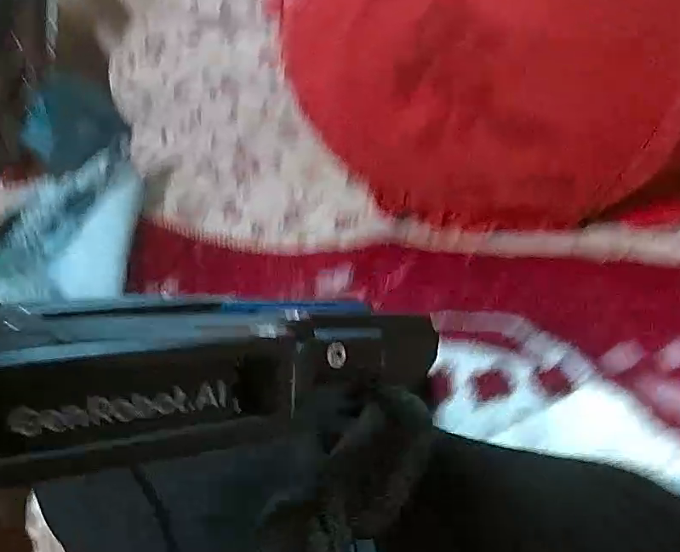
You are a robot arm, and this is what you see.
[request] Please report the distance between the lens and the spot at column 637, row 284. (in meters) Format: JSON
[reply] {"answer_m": 0.260}
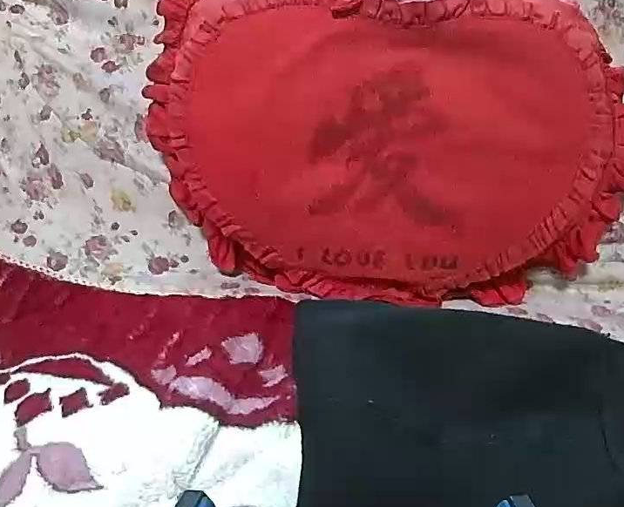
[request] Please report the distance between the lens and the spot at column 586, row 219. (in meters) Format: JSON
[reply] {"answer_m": 0.441}
